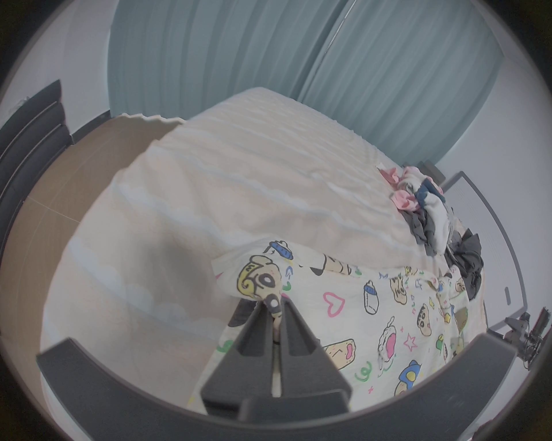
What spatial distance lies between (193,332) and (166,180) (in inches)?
5.69

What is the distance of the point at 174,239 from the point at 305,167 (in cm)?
21.6

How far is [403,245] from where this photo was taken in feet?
0.753

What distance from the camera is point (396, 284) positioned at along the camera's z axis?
0.500ft

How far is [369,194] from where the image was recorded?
0.288 m

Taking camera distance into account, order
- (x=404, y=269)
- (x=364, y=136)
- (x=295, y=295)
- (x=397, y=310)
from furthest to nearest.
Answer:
(x=364, y=136) > (x=404, y=269) > (x=397, y=310) > (x=295, y=295)

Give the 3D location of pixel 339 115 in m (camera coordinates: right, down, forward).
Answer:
(0.482, -0.792, 0.932)

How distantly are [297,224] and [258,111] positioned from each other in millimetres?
372

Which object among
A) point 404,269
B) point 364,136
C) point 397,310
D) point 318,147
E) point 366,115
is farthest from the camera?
point 364,136

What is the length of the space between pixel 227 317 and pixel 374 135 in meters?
1.512

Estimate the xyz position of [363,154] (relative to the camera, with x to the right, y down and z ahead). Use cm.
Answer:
(33.8, -25.3, 49.4)

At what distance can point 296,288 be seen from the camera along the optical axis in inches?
4.11

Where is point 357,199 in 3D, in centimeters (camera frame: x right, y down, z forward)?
(15.0, -3.8, 24.9)

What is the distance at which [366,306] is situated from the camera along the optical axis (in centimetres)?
12.2

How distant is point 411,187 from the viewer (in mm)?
347

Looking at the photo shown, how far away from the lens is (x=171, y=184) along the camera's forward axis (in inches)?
5.25

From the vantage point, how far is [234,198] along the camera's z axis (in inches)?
5.93

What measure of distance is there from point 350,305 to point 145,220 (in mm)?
198

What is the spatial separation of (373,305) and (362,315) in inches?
0.83

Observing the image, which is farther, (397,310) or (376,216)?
(376,216)

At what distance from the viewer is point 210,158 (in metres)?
0.176

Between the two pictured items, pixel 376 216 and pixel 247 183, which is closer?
pixel 247 183

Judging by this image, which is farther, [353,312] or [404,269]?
[404,269]
